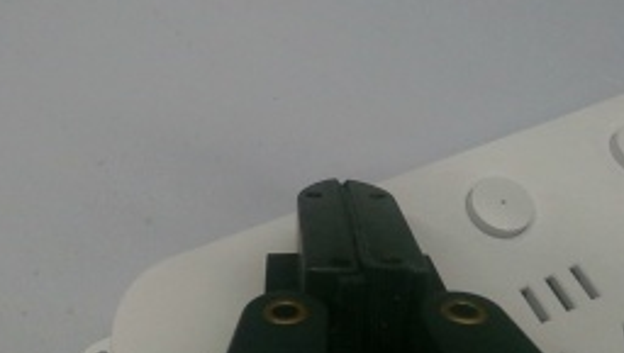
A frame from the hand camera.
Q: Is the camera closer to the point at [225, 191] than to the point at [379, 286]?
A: no
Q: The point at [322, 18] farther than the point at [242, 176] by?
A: 44 mm
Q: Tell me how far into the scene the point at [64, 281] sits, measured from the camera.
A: 138 mm
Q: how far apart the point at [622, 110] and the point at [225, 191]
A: 112 mm
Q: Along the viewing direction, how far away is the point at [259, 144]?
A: 169 mm
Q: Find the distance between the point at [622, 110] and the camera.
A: 148 mm
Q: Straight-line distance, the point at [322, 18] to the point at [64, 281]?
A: 132 mm
